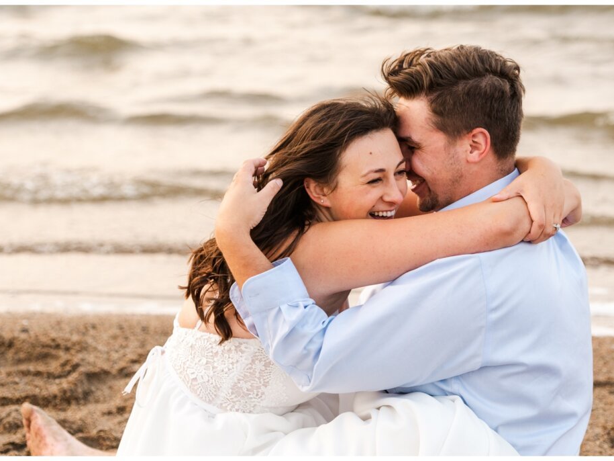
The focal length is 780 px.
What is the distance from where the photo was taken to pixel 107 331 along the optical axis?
515 cm

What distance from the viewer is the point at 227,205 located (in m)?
2.62

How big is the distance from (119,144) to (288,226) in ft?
25.9

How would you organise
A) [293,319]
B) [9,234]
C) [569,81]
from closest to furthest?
[293,319], [9,234], [569,81]

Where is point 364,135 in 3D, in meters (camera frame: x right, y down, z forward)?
(0.21, -0.34, 2.79)

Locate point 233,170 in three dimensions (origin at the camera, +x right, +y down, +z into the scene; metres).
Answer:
(-0.87, -0.72, 9.33)

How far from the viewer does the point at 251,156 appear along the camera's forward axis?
10062mm

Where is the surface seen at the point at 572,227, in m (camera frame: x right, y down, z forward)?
(2.55, -0.03, 7.58)

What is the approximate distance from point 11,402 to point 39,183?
15.5 ft

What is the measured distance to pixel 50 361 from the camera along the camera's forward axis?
4796mm

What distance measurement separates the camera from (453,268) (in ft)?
8.06

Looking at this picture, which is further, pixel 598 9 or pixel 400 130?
pixel 598 9

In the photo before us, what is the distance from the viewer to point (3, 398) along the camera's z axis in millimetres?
4345

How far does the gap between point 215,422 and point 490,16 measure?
1358cm

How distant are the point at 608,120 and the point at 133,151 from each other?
6.45 metres

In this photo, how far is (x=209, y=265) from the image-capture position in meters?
2.98

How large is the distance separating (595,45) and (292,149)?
475 inches

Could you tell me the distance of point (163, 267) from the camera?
21.4 ft

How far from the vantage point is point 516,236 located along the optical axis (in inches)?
100

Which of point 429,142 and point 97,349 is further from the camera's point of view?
point 97,349

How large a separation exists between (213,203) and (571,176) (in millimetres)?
4186

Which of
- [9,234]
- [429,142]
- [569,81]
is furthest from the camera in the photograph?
[569,81]

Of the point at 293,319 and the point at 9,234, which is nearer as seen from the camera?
the point at 293,319
